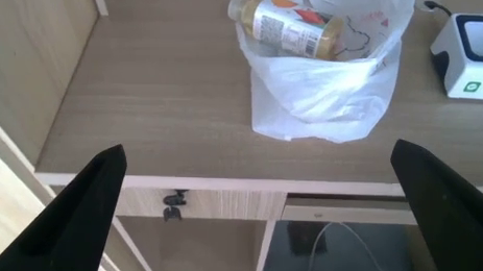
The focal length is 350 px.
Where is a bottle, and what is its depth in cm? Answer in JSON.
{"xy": [282, 22], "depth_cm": 48.9}
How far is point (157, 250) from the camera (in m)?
0.90
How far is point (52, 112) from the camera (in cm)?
45.4
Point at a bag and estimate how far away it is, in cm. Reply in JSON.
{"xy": [321, 99], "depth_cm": 35.8}
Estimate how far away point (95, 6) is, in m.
0.57
